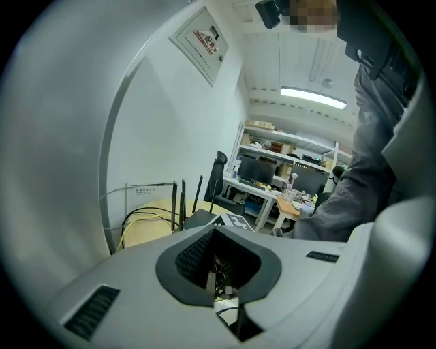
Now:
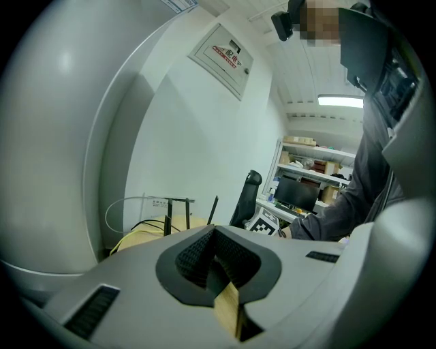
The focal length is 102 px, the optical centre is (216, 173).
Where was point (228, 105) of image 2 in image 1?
[201, 90]
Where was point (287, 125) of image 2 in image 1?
[249, 110]
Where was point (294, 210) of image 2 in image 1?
[255, 184]
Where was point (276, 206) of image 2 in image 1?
[240, 181]
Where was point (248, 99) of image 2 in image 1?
[219, 85]
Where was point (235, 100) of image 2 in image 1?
[207, 85]
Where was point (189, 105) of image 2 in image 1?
[167, 90]
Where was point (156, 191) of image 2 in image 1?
[138, 178]
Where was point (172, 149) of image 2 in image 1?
[151, 134]
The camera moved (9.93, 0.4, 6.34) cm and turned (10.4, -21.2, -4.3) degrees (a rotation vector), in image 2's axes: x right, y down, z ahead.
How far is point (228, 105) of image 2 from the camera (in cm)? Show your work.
In image 1: (201, 90)
Lens distortion: too large to triangulate
Depth by eye ≈ 63.1 cm
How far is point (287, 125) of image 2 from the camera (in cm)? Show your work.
In image 1: (249, 110)
Lens distortion: too large to triangulate
Depth by eye ≈ 209.5 cm
